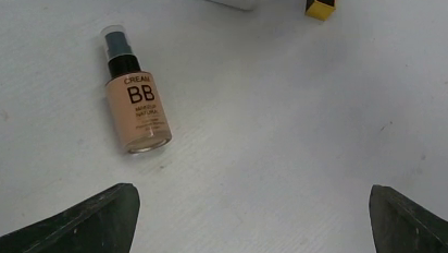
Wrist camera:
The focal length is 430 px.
To get closer to the beige BB bottle at (136, 105), which way should the gripper slide sideways in the camera's view, right or left? left
Someone directly behind the camera, looking where it looks, wants to face the beige BB bottle at (136, 105). Should they turn left or right? left
